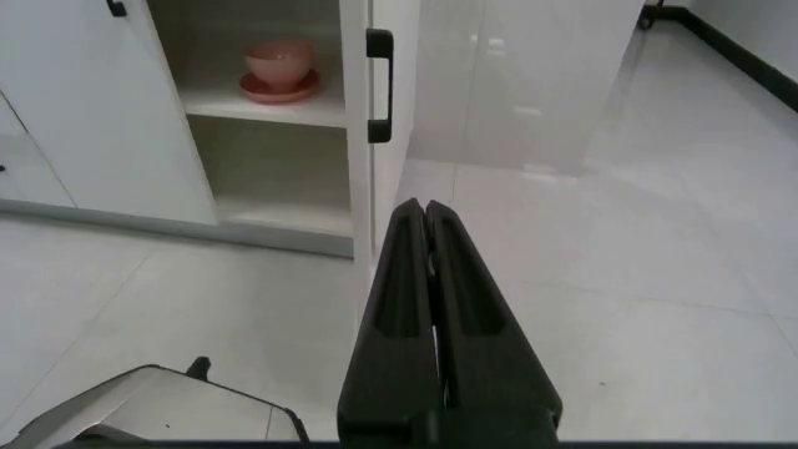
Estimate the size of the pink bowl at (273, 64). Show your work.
Actual size ≈ 12.3 cm
Endpoints: (248, 64), (311, 64)
Apparent size = 311 − 248 = 63 px
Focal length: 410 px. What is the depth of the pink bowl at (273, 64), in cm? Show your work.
Distance from the camera = focal length × actual size / apparent size = 410 × 12.3 / 63 = 80.0 cm
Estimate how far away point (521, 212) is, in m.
1.180
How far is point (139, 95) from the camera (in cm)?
78.9
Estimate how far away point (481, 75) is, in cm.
121.7
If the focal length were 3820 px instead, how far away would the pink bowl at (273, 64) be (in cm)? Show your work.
Distance from the camera = focal length × actual size / apparent size = 3820 × 12.3 / 63 = 745.8 cm
